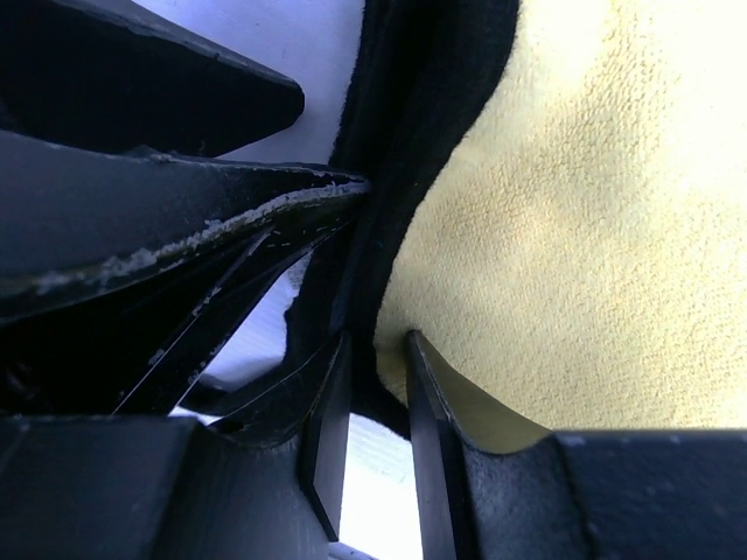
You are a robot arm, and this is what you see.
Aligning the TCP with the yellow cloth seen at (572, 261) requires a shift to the right.
